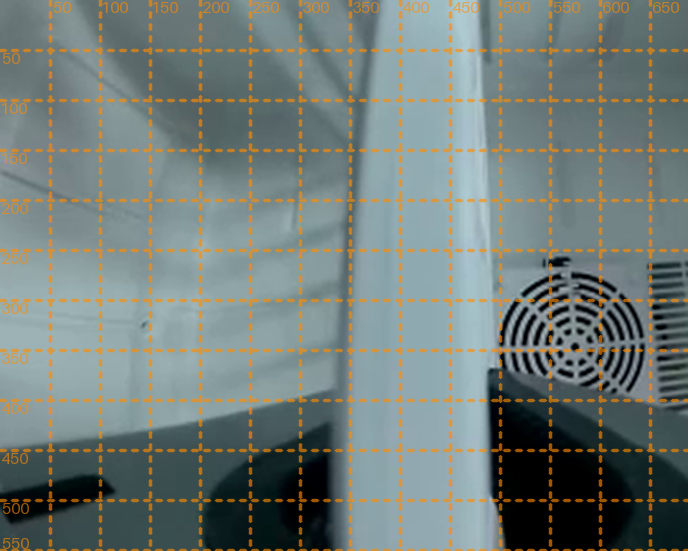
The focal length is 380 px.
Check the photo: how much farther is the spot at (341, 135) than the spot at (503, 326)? 4.9 centimetres.
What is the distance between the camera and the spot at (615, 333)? 17.1 centimetres.
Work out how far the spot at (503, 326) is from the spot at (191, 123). 23.4 centimetres.
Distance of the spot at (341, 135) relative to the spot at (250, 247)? 9.3 centimetres.
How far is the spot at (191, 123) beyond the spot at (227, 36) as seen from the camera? 6.2 centimetres.
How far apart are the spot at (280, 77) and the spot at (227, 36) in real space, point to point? 4.2 centimetres.
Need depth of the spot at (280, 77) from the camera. 21.9 centimetres.
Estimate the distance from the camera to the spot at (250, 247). 25.6 centimetres.
